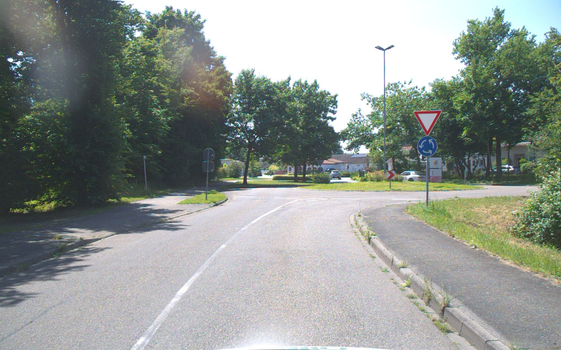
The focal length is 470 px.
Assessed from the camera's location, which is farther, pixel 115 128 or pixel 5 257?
pixel 115 128

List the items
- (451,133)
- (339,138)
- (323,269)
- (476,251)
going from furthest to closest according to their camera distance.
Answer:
1. (339,138)
2. (451,133)
3. (476,251)
4. (323,269)

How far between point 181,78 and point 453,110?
2884 cm

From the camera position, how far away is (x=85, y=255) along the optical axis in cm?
915

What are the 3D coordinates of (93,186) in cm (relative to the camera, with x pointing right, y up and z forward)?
(-795, -56, 1956)

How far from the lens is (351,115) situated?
60.5 meters

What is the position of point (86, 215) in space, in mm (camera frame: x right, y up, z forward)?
(-7575, -1601, 18019)

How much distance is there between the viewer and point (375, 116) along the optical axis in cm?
6315

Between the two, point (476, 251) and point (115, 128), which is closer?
point (476, 251)

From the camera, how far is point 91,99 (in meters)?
19.8

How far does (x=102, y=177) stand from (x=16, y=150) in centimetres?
345

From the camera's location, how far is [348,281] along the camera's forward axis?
672 cm

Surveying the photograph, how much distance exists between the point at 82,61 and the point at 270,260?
559 inches

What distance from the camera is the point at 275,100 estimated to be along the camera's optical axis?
46766 mm

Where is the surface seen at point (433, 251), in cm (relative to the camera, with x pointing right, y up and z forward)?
(262, -134, 830)

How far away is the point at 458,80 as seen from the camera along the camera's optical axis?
5057 centimetres

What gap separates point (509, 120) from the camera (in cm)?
4657

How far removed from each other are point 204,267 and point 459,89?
49704 millimetres

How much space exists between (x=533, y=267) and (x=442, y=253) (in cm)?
165

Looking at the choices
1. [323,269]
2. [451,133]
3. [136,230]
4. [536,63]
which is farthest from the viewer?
[451,133]

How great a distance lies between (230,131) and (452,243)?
115 ft

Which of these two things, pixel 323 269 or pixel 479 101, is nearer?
pixel 323 269

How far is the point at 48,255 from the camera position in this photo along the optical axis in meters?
8.73
